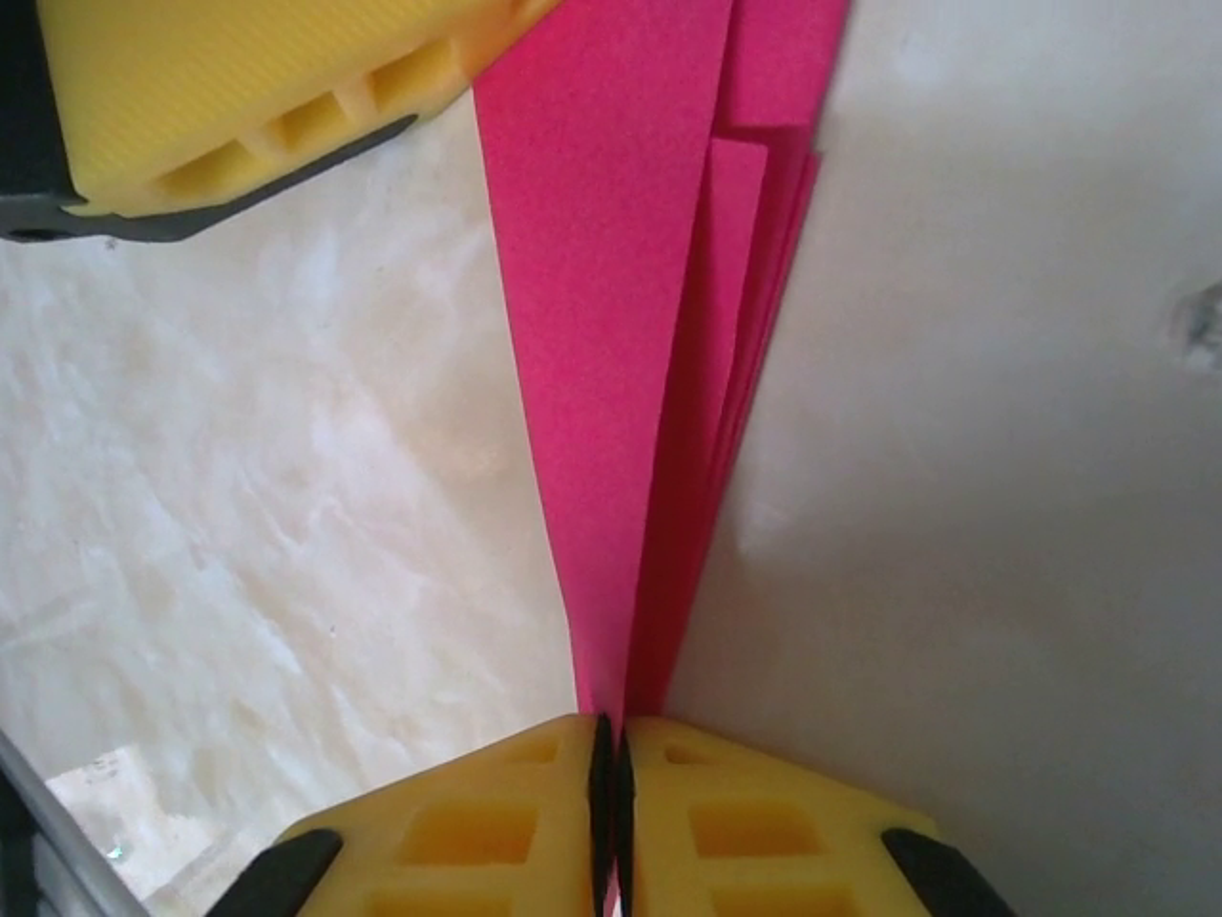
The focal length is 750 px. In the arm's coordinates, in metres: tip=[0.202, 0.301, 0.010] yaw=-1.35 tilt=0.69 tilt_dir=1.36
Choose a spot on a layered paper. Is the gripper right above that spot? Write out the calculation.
Layered paper: pixel (611, 287)
Spot straight below the gripper: (623, 745)
Gap right in the picture ≈ 0.000 m
Gap up in the picture ≈ 0.056 m
Picture right, in the arm's axes = (cos(yaw), sin(yaw)) = (cos(-1.35), sin(-1.35)) = (0.219, -0.976)
Picture up, in the arm's axes = (-sin(yaw), cos(yaw)) = (0.976, 0.219)
Move = gap right × picture right + gap up × picture up = 0.000 × (0.219, -0.976) + 0.056 × (0.976, 0.219) = (0.055, 0.012) m
Target = tip + move = (0.202, 0.301) + (0.055, 0.012) = (0.257, 0.313) m
Distance to move = √(0.055² + 0.012²) = 0.056 m
Lined up (within 0.02 m)? 0.056 ≥ 0.02, so no
